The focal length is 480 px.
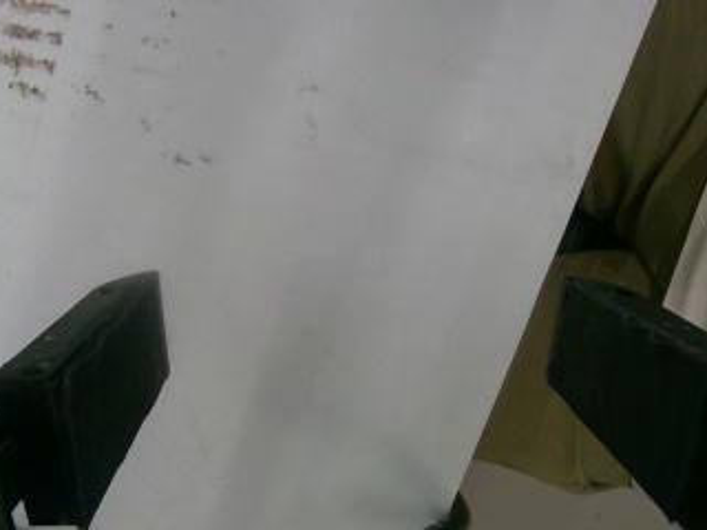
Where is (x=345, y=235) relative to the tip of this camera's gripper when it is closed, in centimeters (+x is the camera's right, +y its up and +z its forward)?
(-0.3, 2.0, 9.1)

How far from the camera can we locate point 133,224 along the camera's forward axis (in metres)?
0.20

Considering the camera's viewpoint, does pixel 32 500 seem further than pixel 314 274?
No

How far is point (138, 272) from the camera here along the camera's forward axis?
197mm

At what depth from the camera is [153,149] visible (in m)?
0.19

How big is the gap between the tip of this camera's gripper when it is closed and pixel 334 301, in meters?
0.10

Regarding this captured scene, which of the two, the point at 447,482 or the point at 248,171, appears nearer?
the point at 248,171

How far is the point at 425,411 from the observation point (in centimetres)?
21.9

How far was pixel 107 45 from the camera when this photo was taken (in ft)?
0.61

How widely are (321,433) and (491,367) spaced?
8.1cm

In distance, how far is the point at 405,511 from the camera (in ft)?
0.73

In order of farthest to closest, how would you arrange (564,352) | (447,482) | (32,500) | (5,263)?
(447,482), (5,263), (564,352), (32,500)

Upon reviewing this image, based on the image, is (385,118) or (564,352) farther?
(385,118)

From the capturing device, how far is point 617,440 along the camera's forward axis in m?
0.08

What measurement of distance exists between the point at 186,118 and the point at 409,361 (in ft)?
0.46

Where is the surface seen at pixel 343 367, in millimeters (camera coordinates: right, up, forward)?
(-5, -45, 212)

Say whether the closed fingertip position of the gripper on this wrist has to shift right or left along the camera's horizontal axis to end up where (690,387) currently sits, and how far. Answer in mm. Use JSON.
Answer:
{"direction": "right", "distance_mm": 47}

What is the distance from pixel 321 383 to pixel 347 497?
0.06 metres

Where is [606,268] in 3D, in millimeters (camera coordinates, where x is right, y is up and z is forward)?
(189, -3, 379)

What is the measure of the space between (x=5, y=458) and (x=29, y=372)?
0.040 ft

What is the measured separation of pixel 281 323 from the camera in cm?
20.7

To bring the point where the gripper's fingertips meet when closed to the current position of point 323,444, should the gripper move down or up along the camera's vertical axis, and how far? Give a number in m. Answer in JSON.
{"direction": "down", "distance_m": 0.073}

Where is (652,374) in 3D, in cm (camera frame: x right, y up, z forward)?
(4.5, -1.6, 7.6)

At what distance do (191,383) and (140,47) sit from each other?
0.467 ft

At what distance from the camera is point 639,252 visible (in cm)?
37.7

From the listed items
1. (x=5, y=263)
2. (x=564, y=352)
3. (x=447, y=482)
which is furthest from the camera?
(x=447, y=482)

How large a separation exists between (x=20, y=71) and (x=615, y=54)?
0.803ft
